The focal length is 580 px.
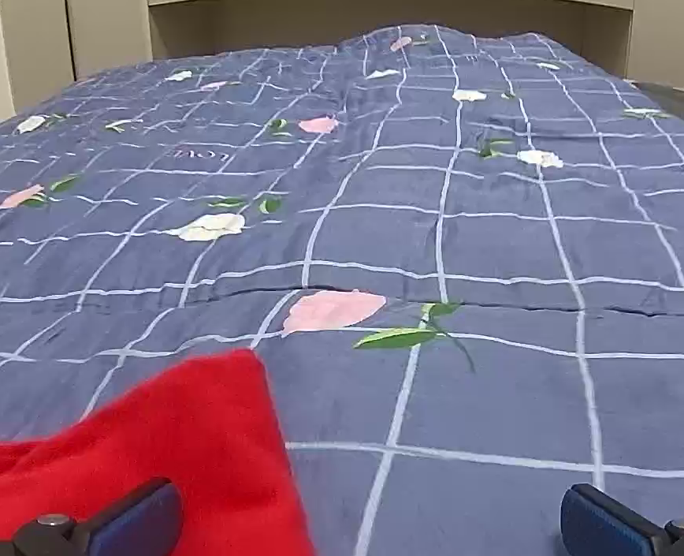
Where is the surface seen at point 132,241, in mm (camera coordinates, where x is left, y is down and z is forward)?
(135, -25, 366)

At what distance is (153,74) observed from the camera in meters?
0.97

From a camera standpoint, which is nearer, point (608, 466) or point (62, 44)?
point (608, 466)

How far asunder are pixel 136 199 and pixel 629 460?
1.259 ft

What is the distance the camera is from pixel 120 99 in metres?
0.80

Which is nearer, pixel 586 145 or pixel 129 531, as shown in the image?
pixel 129 531

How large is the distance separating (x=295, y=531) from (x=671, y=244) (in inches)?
11.31

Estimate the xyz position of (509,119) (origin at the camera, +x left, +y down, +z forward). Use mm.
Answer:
(-160, -157, 547)

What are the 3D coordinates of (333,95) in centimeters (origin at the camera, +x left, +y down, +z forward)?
(1.2, -22.6, 70.6)

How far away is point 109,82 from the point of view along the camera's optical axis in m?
0.95

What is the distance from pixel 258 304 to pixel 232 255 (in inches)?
2.52

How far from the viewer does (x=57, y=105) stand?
32.11 inches

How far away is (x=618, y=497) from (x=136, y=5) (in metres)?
1.76

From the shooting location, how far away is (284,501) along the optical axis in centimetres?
14.2

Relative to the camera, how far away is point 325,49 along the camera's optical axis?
1.07 meters

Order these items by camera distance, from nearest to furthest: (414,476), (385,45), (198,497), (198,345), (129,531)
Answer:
1. (129,531)
2. (198,497)
3. (414,476)
4. (198,345)
5. (385,45)

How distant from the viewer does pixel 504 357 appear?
0.22 m

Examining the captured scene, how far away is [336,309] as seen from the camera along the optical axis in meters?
0.26

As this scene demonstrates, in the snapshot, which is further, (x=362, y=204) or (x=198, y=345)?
(x=362, y=204)

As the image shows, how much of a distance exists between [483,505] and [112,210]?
1.167 ft

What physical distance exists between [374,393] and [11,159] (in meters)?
0.57

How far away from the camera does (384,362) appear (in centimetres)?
22.0

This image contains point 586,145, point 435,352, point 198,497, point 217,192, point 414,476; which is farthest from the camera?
point 586,145
